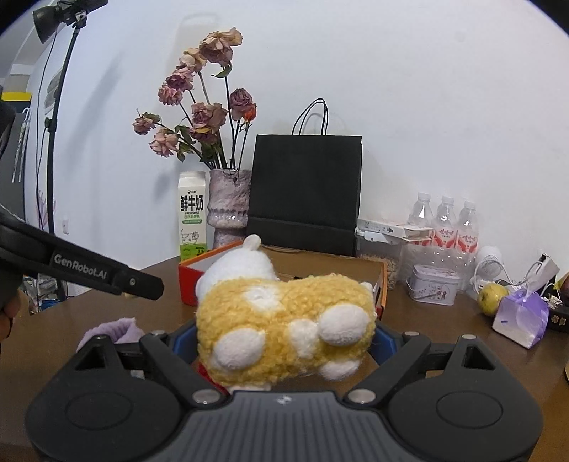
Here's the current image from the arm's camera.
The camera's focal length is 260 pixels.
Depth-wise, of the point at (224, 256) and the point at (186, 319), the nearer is the point at (224, 256).
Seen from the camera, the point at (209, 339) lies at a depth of 10.3 centimetres.
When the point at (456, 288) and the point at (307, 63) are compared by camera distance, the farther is the point at (307, 63).
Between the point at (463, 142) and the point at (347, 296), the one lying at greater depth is the point at (463, 142).
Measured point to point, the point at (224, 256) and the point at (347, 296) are 9.2 centimetres apart.
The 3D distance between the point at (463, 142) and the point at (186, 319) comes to 72.1 centimetres.
